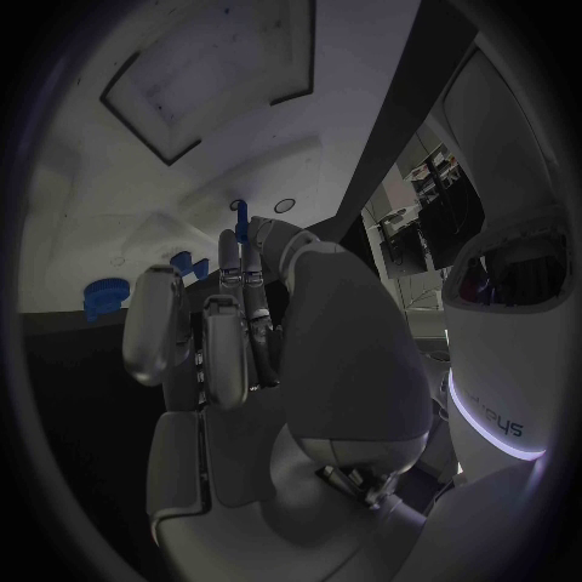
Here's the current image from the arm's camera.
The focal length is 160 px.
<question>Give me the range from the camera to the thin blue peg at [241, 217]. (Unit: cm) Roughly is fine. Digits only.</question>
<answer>12</answer>
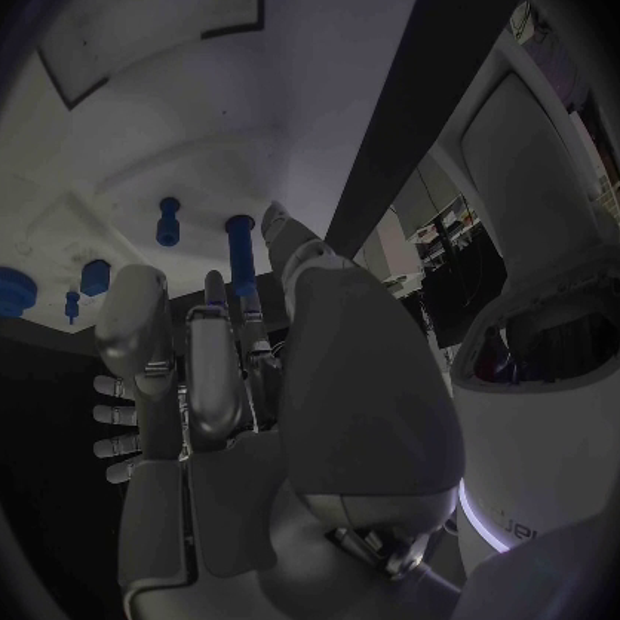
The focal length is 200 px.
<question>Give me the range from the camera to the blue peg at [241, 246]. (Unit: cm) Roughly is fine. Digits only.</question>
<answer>12</answer>
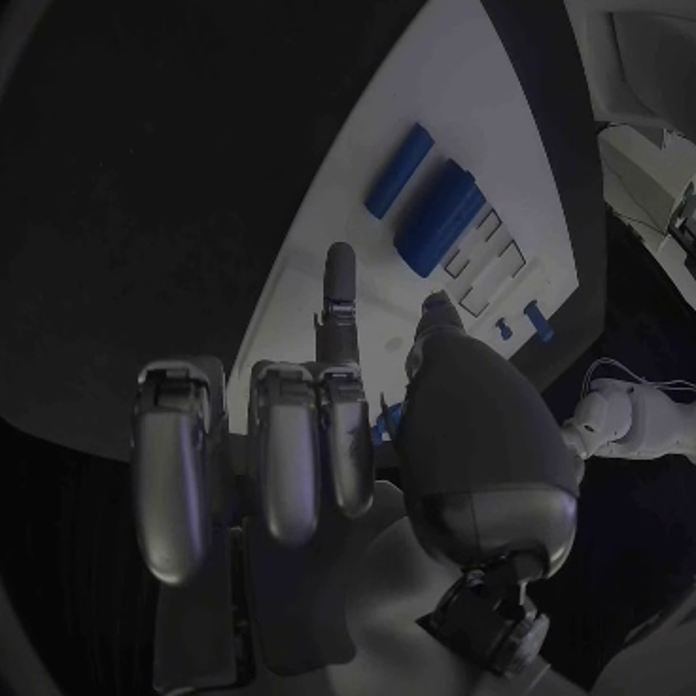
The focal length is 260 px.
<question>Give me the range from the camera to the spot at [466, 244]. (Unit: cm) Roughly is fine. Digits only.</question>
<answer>18</answer>
